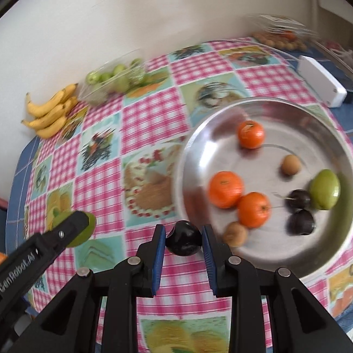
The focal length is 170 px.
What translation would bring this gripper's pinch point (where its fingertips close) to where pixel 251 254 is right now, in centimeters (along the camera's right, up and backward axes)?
(7.9, -4.2, -3.1)

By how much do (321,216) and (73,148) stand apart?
0.486 meters

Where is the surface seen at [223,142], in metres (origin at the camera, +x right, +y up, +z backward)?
(0.064, 0.047, -0.221)

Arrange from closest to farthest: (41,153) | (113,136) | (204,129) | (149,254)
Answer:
(149,254) < (204,129) < (113,136) < (41,153)

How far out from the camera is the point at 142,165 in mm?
254

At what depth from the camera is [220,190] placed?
16.7 centimetres

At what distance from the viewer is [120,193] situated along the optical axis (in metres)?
0.249

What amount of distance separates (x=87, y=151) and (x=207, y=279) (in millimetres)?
329

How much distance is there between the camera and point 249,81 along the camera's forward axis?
0.838 feet

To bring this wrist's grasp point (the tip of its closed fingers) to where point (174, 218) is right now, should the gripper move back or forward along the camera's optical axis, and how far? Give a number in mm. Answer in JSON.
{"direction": "forward", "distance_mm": 80}

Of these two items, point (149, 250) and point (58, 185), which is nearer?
point (149, 250)

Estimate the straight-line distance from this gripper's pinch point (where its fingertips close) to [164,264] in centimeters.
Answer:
8.9

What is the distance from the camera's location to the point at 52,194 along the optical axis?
31.9 cm

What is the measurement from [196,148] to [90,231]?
156 millimetres

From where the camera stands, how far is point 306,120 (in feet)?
0.561

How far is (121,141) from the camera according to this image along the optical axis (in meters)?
0.294

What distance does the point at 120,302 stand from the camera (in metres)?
0.045

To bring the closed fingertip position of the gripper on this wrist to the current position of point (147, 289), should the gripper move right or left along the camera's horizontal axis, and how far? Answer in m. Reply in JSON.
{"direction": "left", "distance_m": 0.018}

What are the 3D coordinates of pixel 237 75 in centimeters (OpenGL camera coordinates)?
(11.8, 20.1, -26.9)

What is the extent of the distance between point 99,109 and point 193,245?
403 millimetres

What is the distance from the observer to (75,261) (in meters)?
0.230

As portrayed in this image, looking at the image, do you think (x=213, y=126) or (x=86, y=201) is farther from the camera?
(x=86, y=201)

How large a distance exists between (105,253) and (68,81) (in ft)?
1.716

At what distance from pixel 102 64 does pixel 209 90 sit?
35.9cm

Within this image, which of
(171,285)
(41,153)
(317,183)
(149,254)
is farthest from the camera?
(41,153)

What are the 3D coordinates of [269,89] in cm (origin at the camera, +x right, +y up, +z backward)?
(16.5, 15.9, -23.6)

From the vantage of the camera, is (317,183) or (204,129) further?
(204,129)
